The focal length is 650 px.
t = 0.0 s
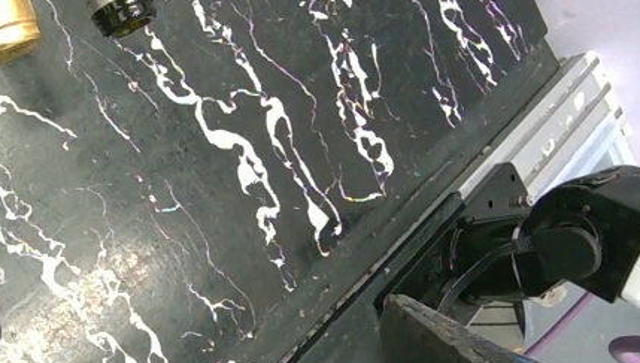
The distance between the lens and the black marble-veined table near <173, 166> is thirty-eight centimetres.
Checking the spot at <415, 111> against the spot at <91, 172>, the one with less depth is the spot at <91, 172>.
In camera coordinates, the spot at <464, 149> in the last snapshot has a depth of fifty-seven centimetres.
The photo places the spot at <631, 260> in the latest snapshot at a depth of forty-one centimetres.
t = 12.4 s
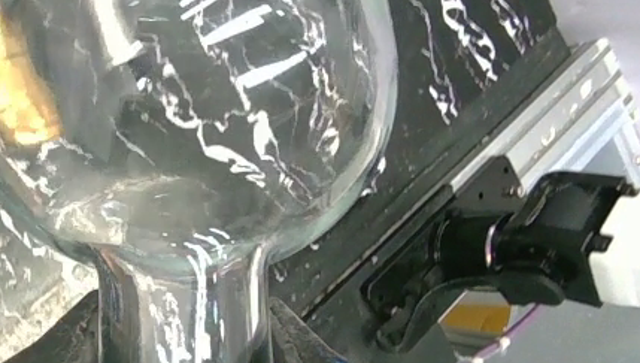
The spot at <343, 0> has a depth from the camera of thirteen centimetres.
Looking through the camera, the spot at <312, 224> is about thirteen centimetres away.
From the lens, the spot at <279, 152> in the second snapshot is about twelve centimetres away.
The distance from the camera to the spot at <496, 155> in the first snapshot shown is fifty-nine centimetres.
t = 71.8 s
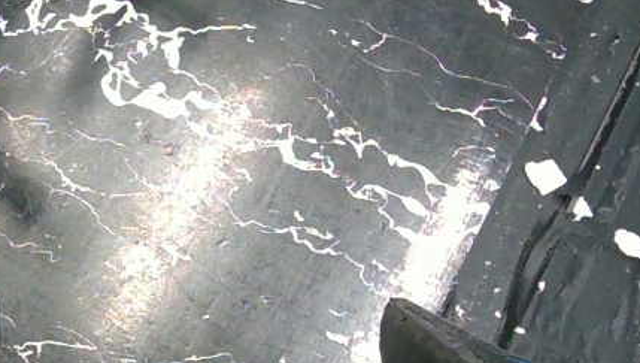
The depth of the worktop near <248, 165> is thirty-five centimetres.
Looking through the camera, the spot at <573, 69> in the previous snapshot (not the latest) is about seventy centimetres away.
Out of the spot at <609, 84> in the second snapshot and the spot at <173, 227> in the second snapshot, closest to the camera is the spot at <173, 227> in the second snapshot.
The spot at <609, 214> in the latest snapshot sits thirty-seven centimetres from the camera.
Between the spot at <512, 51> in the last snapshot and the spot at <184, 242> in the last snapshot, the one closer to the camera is the spot at <184, 242> in the last snapshot.
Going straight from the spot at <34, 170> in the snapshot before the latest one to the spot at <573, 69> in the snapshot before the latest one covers sixty-seven centimetres.
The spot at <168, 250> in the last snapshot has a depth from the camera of thirty-three centimetres.
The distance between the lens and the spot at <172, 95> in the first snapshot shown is thirty-eight centimetres.
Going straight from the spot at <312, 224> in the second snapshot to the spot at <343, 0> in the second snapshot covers four centimetres.
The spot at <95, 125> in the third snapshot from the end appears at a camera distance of thirty-five centimetres.
